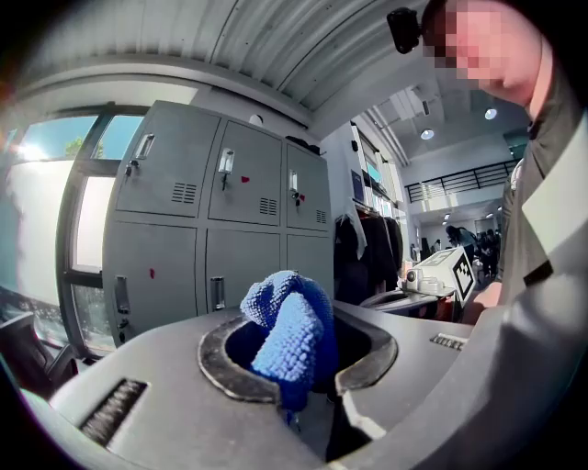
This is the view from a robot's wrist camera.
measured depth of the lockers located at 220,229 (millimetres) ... 412
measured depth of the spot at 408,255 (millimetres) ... 4110
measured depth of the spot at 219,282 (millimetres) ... 383
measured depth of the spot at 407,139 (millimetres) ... 3679
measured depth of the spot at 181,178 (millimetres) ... 346
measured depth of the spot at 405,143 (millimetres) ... 3872
